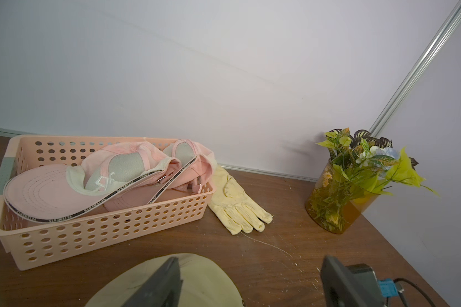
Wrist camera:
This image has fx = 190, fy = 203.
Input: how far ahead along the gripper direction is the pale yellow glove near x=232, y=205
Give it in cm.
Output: Roughly 30.6cm.
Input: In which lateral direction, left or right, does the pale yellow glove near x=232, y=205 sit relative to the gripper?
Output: Left.
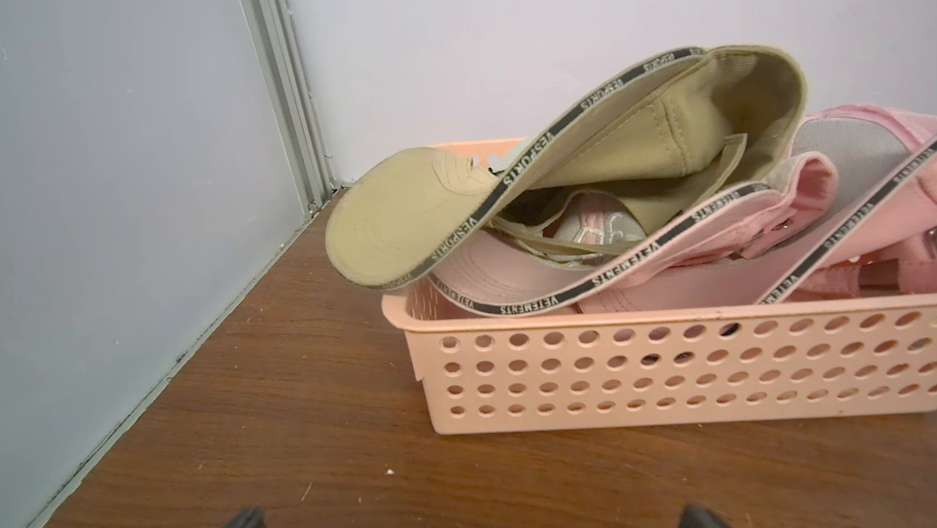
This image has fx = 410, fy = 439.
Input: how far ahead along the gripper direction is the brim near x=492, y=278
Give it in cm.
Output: Roughly 11.0cm.
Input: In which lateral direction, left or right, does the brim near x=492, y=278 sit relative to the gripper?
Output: Right.
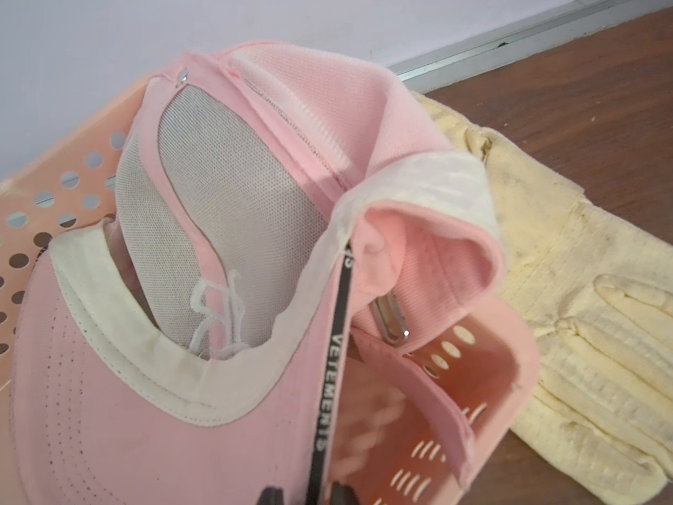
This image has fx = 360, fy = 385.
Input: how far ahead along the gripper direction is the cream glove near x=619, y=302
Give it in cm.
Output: Roughly 9.9cm.
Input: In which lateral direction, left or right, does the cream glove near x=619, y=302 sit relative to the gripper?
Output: Right.
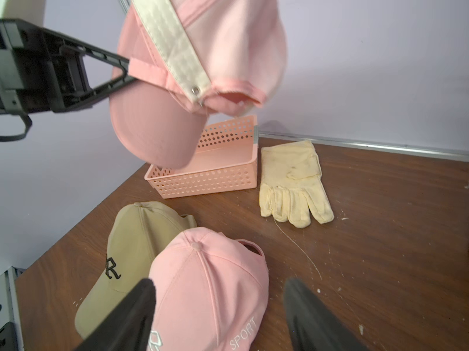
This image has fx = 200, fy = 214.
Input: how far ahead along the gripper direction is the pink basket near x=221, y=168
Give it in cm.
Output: Roughly 34.4cm.
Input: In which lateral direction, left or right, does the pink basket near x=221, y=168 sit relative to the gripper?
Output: Right.
